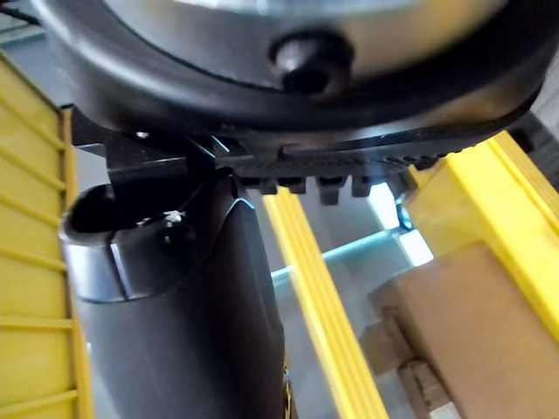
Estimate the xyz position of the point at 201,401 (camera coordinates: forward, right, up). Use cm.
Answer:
(6.6, -2.1, -4.7)

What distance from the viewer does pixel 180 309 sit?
5.7 cm

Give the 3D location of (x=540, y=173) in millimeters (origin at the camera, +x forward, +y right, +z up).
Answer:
(528, 519, 82)

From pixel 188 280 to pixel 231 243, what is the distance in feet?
0.048

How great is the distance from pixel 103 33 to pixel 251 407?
9.4 cm

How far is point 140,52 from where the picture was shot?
0.162 feet

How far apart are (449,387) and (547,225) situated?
0.403 m

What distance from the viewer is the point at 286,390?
0.334 feet

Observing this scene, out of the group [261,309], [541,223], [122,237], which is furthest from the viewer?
[541,223]

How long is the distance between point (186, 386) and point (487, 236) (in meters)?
0.790

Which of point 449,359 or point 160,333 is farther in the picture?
point 449,359

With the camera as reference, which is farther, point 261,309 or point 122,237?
point 261,309

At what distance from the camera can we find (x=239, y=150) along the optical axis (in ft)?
0.223

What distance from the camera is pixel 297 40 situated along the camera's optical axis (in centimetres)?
4.6

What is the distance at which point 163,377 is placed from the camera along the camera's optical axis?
6.1cm

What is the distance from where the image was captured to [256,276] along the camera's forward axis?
0.079 metres

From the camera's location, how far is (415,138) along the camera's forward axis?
0.062 m

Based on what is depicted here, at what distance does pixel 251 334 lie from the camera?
0.244 ft

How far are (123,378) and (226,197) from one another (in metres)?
0.049

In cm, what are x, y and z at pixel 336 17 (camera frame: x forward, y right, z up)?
(4.4, 0.9, 3.3)

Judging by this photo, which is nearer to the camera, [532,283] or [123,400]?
[123,400]

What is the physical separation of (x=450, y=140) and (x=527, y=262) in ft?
2.438

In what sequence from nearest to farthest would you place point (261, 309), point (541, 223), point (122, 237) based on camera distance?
point (122, 237) < point (261, 309) < point (541, 223)
